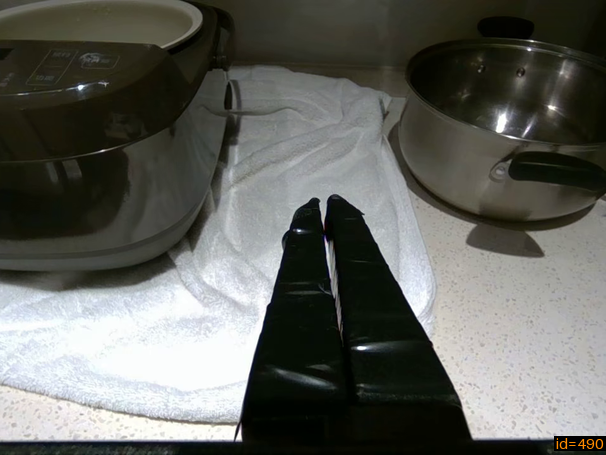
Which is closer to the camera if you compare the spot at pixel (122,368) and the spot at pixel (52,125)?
I'd say the spot at pixel (52,125).

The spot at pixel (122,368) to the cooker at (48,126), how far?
19.2 cm or so.

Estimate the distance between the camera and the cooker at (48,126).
The depth is 25.2 cm.

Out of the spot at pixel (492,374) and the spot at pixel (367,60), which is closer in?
The nearer one is the spot at pixel (492,374).

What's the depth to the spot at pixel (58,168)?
Depth: 27.0 cm.

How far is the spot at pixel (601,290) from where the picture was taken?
It's about 40.5 cm away.

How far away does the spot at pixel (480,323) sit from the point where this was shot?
Roughly 37.2 cm.

